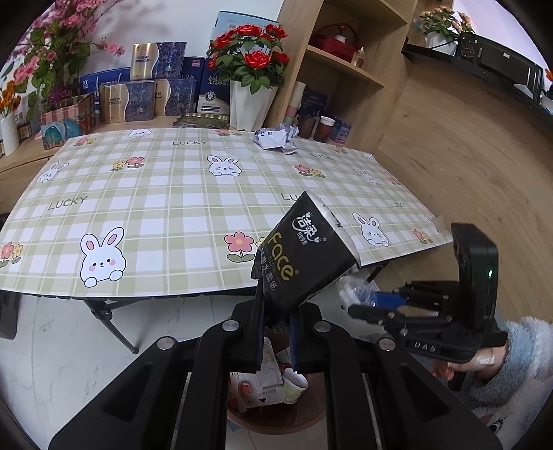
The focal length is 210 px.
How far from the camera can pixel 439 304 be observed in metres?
0.171

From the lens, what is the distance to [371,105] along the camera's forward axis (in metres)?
0.767

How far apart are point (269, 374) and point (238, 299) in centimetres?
39.0

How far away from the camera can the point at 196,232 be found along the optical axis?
11.25 inches

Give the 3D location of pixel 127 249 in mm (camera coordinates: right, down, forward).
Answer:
(-193, 25, 230)

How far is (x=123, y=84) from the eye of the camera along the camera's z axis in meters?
0.498

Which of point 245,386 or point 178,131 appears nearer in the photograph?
point 245,386

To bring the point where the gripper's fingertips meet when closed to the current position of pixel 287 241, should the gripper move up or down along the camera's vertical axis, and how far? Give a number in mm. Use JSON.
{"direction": "up", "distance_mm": 30}

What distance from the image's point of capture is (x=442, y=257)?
0.645m

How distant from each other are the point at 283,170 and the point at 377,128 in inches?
25.86

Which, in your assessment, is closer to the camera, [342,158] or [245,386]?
[245,386]

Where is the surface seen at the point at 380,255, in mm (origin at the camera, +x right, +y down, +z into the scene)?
(195, 48, 359)

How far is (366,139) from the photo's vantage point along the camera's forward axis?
0.860 metres

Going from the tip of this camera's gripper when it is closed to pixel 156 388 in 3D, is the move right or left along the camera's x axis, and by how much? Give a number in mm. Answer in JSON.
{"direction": "left", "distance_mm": 34}

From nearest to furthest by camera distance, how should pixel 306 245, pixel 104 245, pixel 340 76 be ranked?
pixel 306 245 < pixel 104 245 < pixel 340 76

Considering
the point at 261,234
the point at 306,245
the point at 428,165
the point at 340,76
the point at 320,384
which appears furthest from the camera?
the point at 340,76

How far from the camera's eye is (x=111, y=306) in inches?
12.32

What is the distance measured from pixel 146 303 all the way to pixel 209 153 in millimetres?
556

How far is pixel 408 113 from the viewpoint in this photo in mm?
708

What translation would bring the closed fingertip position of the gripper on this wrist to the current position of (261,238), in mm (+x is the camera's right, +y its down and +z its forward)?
(-20, -23, 182)

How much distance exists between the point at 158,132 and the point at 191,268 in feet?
1.592

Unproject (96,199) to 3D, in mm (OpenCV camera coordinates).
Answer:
(-308, -53, 269)

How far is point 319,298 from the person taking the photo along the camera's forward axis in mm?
846

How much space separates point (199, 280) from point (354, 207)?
0.370 meters

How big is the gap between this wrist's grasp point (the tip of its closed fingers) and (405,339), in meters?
0.125

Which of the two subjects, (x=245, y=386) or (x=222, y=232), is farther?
(x=245, y=386)

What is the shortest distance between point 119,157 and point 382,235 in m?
0.612
